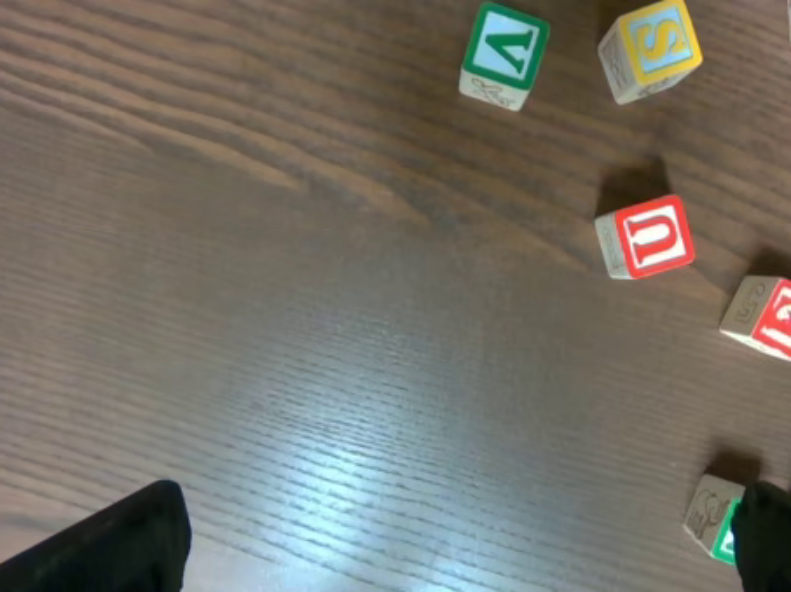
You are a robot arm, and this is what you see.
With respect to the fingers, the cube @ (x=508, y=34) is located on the right.
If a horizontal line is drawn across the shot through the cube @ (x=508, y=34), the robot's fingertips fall below it.
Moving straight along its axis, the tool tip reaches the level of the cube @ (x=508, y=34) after 19cm.
